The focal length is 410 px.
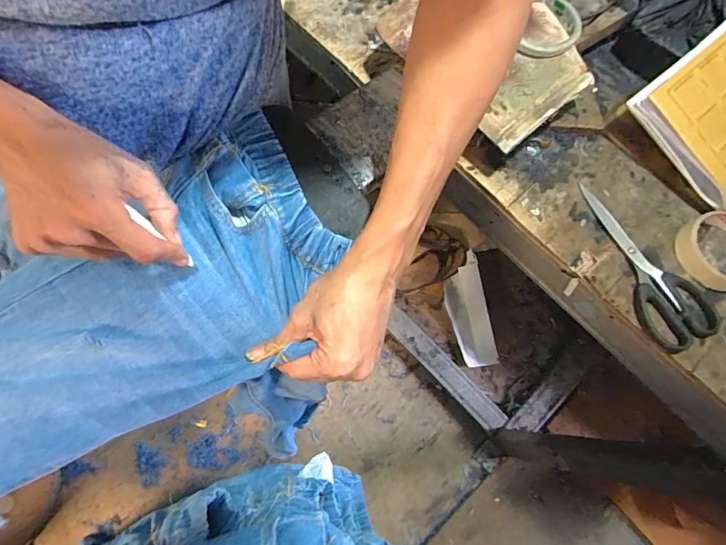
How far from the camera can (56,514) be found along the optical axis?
1.104 m

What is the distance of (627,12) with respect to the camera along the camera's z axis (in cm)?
50.8

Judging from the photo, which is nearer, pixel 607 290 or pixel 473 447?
pixel 607 290

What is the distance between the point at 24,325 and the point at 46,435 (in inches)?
3.60

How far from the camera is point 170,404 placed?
334 mm

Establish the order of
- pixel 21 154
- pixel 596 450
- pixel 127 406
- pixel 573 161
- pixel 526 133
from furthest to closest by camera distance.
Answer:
pixel 596 450
pixel 573 161
pixel 526 133
pixel 127 406
pixel 21 154

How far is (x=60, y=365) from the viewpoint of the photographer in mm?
333

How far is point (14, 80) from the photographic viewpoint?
0.278 m

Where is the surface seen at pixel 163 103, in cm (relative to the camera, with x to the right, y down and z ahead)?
(-16.0, -13.5, 32.4)

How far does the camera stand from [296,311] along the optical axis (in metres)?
0.336

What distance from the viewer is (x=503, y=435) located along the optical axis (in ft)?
3.727

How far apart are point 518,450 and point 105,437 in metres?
1.059

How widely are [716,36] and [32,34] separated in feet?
2.079

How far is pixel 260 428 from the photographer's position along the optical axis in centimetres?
115.8

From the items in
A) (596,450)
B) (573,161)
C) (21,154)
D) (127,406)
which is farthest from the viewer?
(596,450)

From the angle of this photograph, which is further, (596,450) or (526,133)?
(596,450)

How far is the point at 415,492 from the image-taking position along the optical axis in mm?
1146

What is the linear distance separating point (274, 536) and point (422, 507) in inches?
35.94

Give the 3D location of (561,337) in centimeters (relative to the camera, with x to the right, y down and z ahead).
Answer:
(57.0, 18.7, 121.3)

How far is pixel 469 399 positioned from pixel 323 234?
3.108 ft

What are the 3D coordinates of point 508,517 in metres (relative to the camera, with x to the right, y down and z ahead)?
(0.405, 0.687, 1.174)

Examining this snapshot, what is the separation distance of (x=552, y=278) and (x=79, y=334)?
48.1 cm

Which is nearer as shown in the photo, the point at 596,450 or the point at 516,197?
the point at 516,197
